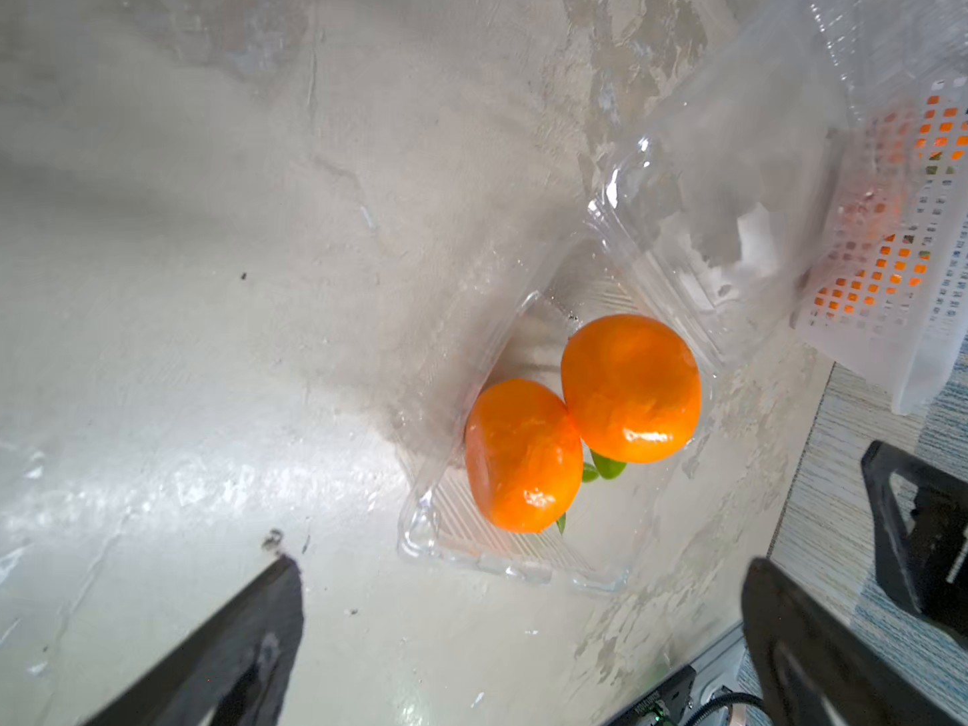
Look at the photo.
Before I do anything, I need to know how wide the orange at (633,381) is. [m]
around 0.06 metres
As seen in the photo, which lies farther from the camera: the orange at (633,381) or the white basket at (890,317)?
the white basket
